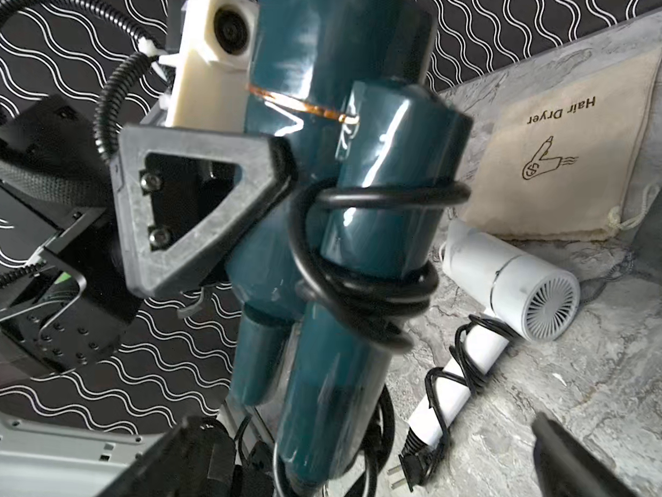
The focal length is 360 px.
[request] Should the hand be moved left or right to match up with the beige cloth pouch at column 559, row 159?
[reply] Should be right.
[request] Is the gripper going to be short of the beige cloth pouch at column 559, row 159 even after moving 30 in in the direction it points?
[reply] No
